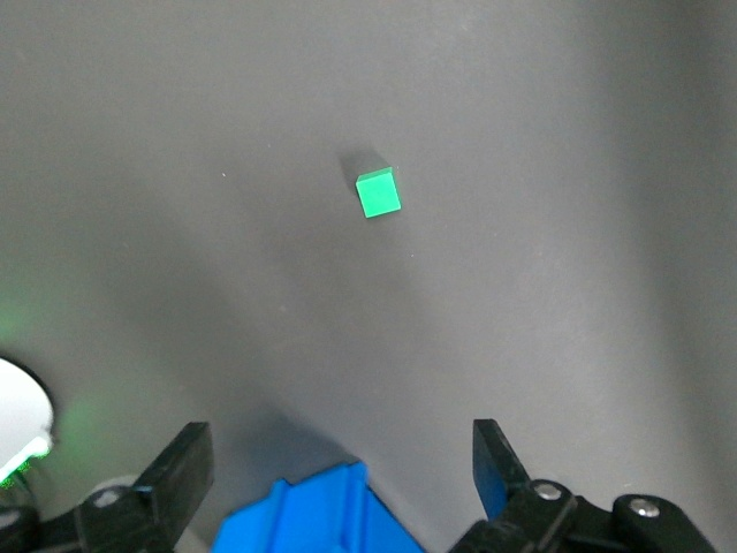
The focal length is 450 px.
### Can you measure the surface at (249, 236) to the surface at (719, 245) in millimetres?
492 millimetres

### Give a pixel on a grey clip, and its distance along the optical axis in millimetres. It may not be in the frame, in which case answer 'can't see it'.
can't see it

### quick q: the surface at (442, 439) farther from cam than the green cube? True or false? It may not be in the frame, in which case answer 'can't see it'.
true

